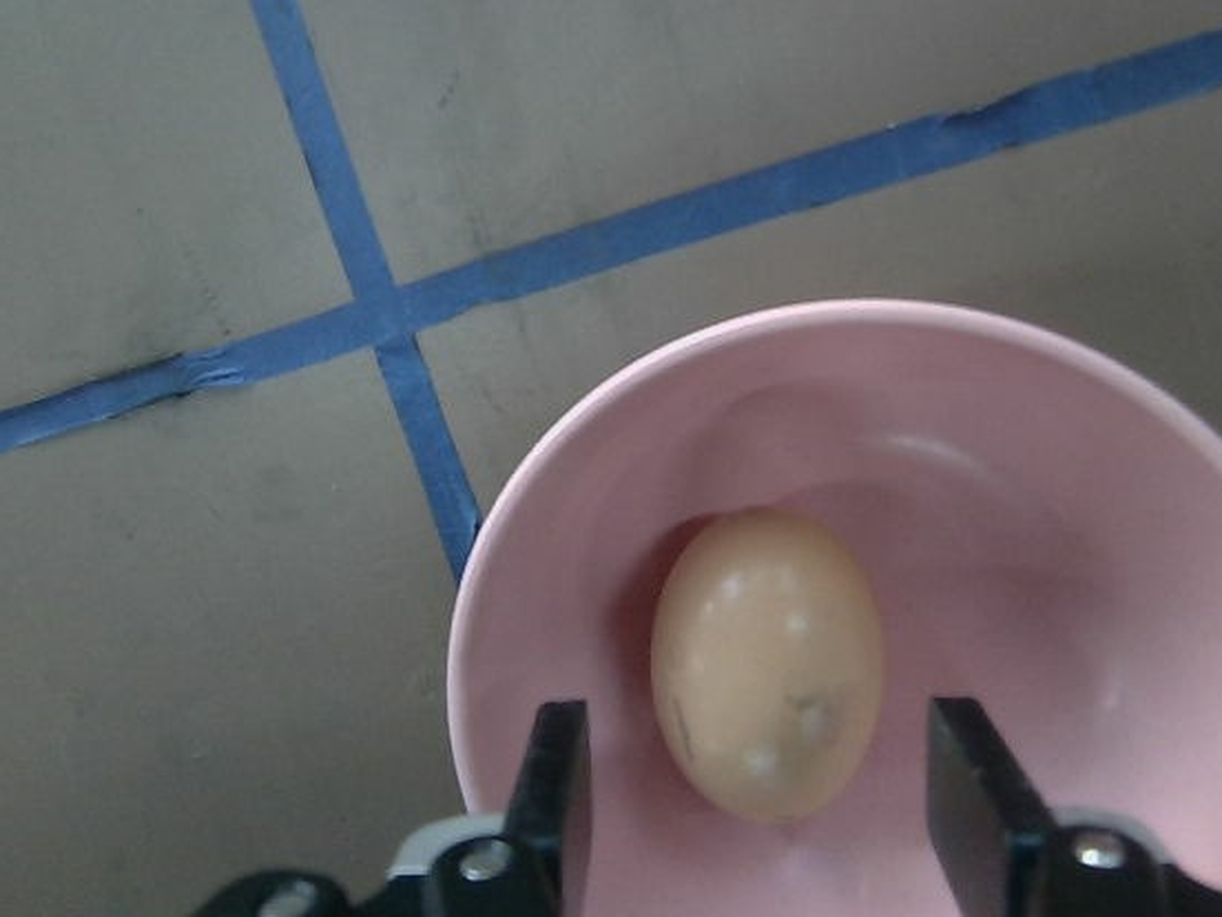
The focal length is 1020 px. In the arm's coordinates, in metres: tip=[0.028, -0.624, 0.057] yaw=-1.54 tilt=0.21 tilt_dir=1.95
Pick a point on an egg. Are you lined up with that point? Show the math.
Egg: at (769, 634)
Where the gripper would land: (765, 707)
Gap right in the picture ≈ 0.000 m
Gap up in the picture ≈ 0.012 m
Picture right, in the arm's axes = (cos(yaw), sin(yaw)) = (cos(-1.54), sin(-1.54)) = (0.031, -1.000)
Picture up, in the arm's axes = (-sin(yaw), cos(yaw)) = (1.000, 0.031)
Move = gap right * picture right + gap up * picture up = 0.000 * (0.031, -1.000) + 0.012 * (1.000, 0.031) = (0.012, 0.000) m
New position = tip + move = (0.028, -0.624) + (0.012, 0.000) = (0.040, -0.624) m
Distance to move = sqrt(0.012^2 + 0.000^2) = 0.012 m
Lined up (within 0.02 m)? 0.012 < 0.02, so yes
